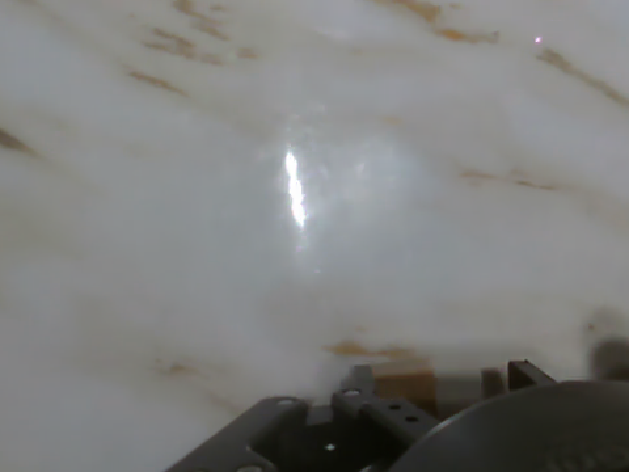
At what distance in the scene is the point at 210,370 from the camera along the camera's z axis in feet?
0.849

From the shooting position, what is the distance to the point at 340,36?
26.7 cm

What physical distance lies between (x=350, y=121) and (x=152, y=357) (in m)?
0.135

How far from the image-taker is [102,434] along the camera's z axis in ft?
0.847

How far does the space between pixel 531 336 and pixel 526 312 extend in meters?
0.010

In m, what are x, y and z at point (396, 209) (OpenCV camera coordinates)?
(0.036, -0.012, 0.261)

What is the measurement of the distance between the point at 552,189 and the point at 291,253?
119 mm

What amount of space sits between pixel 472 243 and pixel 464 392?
65 millimetres

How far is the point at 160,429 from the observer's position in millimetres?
258

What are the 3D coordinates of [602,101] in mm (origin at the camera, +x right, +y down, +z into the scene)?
(129, -60, 261)

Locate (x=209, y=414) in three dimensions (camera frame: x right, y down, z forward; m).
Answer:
(-0.045, 0.077, 0.257)

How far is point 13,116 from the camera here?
270mm

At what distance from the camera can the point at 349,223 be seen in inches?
10.28

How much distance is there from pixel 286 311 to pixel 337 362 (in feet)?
0.103

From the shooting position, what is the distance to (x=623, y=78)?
261 mm

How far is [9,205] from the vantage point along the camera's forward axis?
267 millimetres

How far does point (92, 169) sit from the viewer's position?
26.7 centimetres

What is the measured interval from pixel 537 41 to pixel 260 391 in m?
0.198
